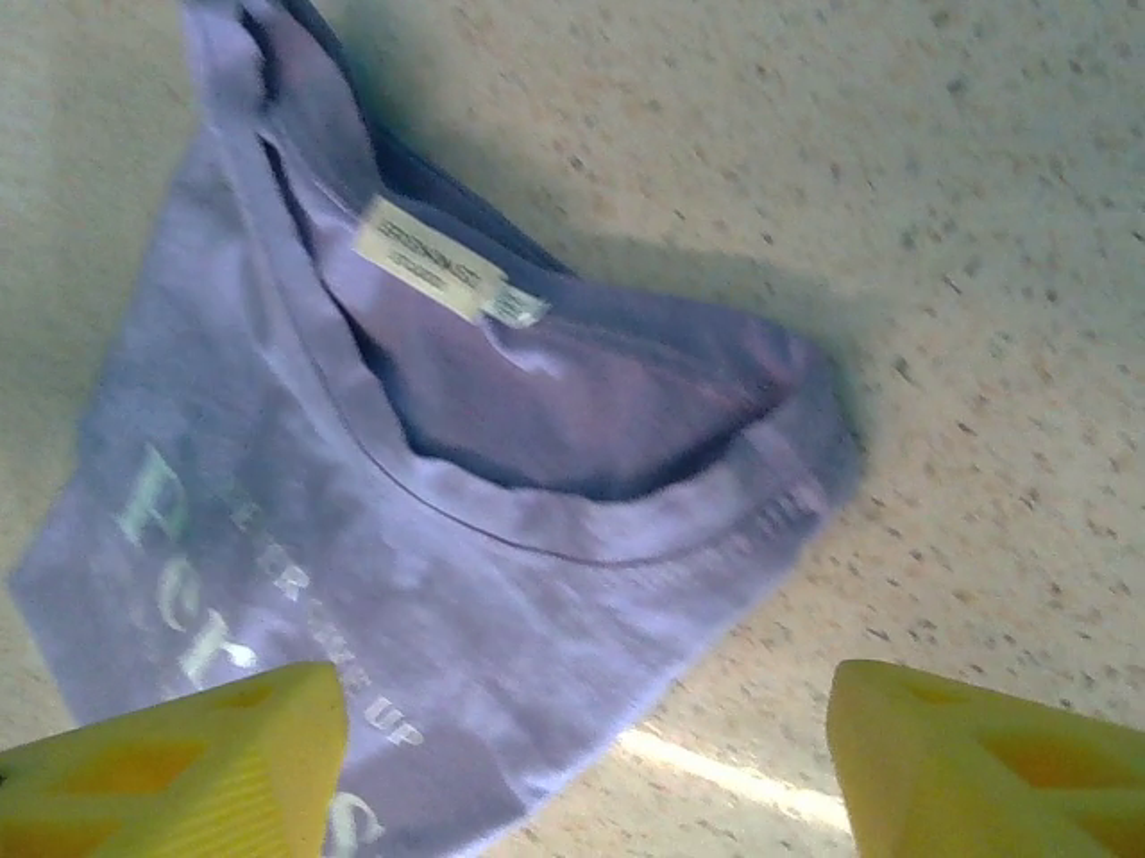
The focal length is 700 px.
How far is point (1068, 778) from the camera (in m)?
0.069
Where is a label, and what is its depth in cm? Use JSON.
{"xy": [407, 249], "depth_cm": 18.7}
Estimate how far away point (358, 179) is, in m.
0.196
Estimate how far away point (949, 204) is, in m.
0.167
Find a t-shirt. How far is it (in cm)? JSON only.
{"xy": [399, 451], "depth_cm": 20.5}
